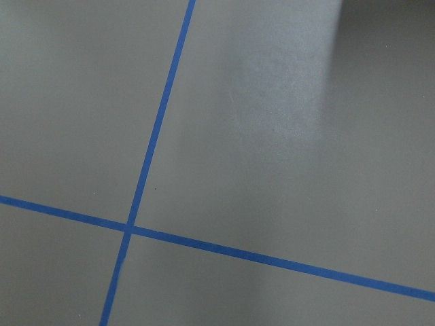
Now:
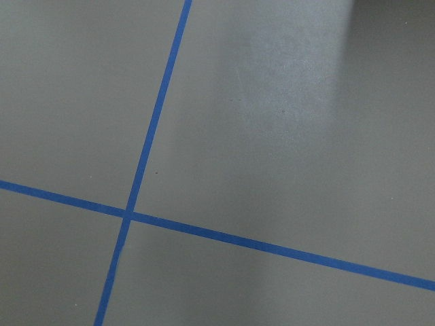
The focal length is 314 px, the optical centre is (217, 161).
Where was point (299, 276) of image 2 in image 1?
[290, 285]
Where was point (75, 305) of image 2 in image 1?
[79, 316]
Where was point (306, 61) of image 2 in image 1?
[294, 83]
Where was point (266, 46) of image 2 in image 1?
[257, 69]
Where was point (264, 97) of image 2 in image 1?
[256, 117]
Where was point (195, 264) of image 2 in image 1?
[192, 275]
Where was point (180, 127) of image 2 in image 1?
[177, 145]
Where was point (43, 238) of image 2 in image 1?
[49, 252]
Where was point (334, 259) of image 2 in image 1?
[323, 268]
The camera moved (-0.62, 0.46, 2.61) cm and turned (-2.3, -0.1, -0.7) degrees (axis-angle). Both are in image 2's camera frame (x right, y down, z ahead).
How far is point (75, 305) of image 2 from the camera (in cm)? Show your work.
Match in image 1: (79, 316)
Lens distortion: small
Without the rotation = (79, 316) rotated by (2.3, 0.1, 0.7) degrees = (80, 299)
Shift in y = 299 − 305 = -6 px, too small to triangulate
Depth ≈ 36.7 cm
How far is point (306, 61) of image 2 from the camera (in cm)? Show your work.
Match in image 1: (294, 83)
Lens distortion: small
Without the rotation = (294, 83) rotated by (2.3, 0.1, 0.7) degrees = (296, 70)
Shift in x = 296 − 306 = -10 px
Pixels from centre = 296 − 217 = 79 px
Depth = (focal length × move right − pixels from centre × move ahead) ÷ shift = (314 × (-0.62) − 79 × 2.61) ÷ (-10) = (-194.68 − 206.19) ÷ (-10) = -400.87 ÷ (-10) = 40.1 cm
